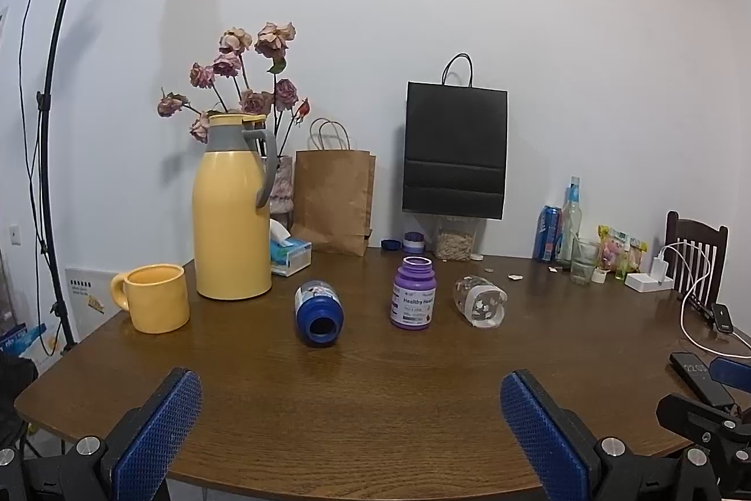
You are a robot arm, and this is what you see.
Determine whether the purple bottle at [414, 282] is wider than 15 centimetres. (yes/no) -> no
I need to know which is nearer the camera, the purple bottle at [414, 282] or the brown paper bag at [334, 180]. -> the purple bottle
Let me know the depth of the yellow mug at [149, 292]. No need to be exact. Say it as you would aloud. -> forty-two centimetres
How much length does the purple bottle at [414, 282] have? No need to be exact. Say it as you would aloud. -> eleven centimetres
